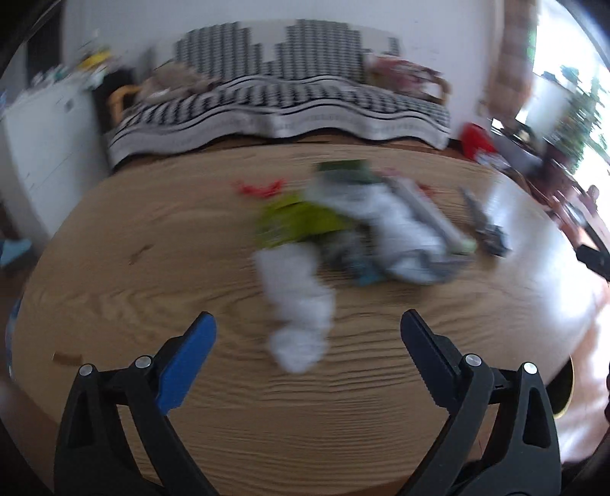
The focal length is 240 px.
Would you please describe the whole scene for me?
A robot gripper with two dark fingers is positioned over a wooden table with a curved edge, where a blurry pile of crumpled white, green and other coloured items lies. Behind it is a sofa or daybed with a black and white patterned cover and some cushions. A white cabinet stands on the left, and bright light comes in near a plant on the right.
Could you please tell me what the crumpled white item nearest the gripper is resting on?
It is resting on the wooden table.
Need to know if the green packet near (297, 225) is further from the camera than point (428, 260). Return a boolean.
True
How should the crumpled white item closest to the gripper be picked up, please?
Pinch it gently near the middle.
